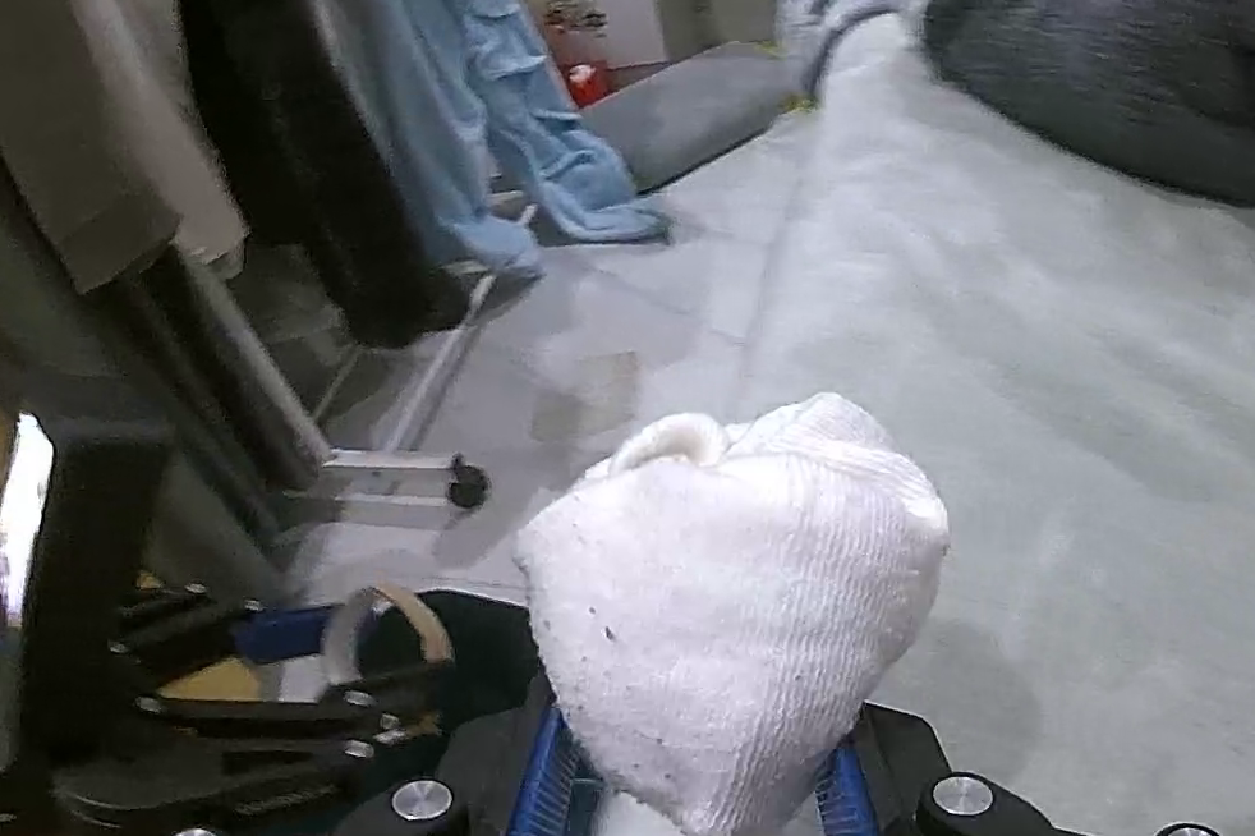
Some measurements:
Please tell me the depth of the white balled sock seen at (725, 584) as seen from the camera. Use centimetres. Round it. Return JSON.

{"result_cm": 9}

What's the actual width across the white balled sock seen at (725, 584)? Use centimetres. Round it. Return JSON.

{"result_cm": 5}

